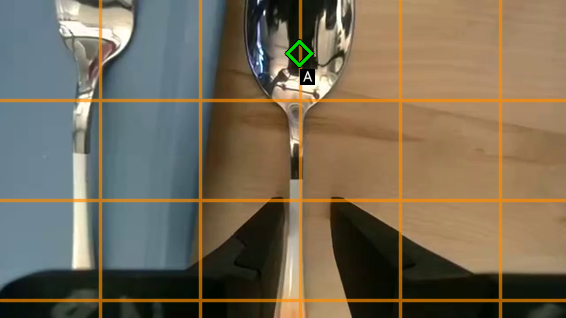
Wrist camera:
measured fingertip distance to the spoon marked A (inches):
2.2
